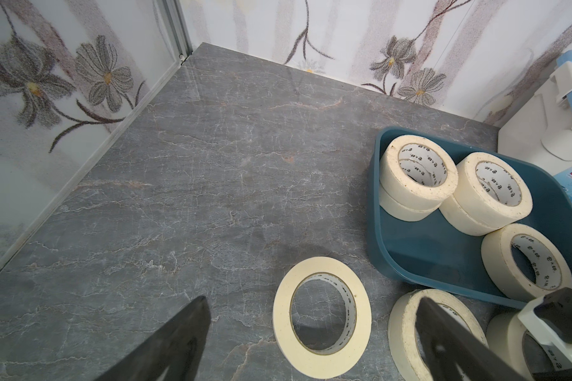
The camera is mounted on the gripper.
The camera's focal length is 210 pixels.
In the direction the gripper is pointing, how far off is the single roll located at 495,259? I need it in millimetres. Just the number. 187
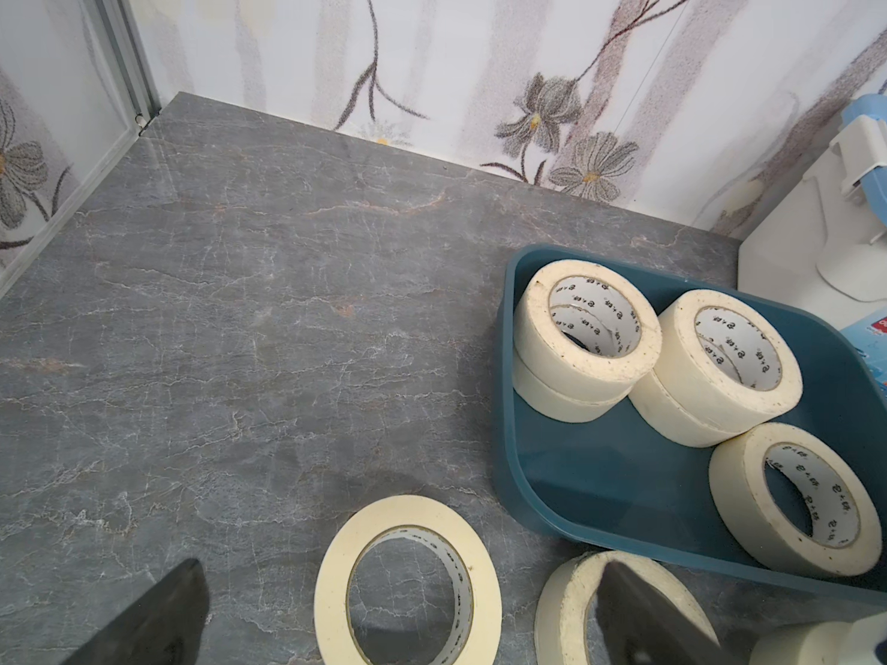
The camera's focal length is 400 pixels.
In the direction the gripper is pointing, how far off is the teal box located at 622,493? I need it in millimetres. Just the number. 192
